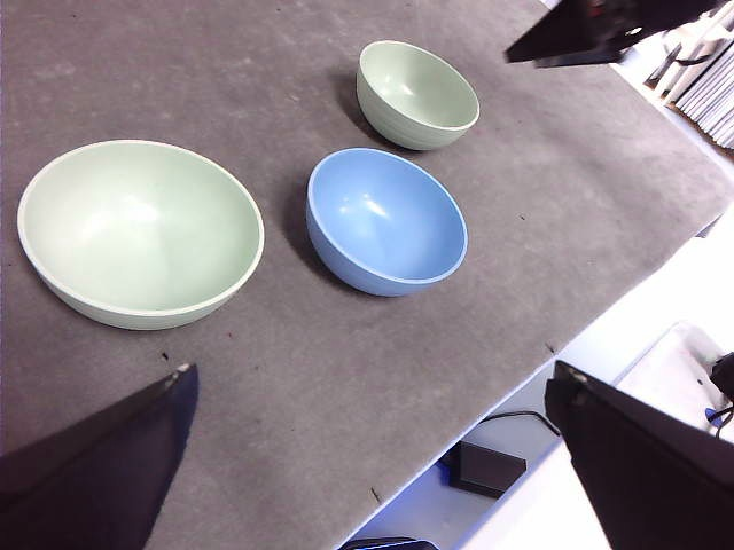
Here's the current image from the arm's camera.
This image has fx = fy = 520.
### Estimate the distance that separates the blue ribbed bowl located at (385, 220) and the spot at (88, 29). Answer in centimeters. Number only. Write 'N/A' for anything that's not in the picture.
32.6

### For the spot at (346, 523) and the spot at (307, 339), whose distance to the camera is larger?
spot at (307, 339)

